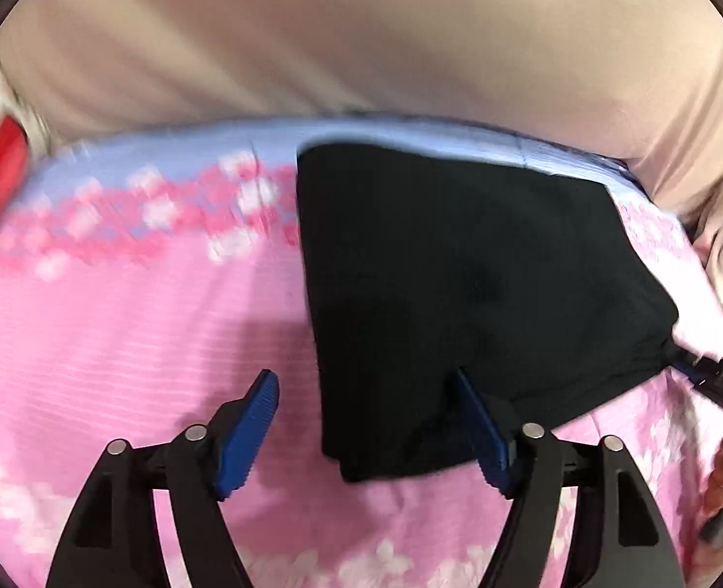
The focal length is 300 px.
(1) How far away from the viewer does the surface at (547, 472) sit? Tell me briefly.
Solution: About 5.2 cm.
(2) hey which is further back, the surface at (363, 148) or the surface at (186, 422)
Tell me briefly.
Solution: I'd go with the surface at (363, 148).
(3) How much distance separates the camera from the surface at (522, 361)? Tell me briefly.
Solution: It's roughly 11.9 cm from the lens.
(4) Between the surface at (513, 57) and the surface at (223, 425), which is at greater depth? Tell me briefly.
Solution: Looks like the surface at (513, 57).
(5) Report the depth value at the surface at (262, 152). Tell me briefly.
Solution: The camera is 24.8 cm from the surface at (262, 152).
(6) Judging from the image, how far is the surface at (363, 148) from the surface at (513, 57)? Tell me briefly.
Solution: ~18.6 cm
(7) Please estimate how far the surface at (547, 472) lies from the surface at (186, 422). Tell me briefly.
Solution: 14.6 cm or so.
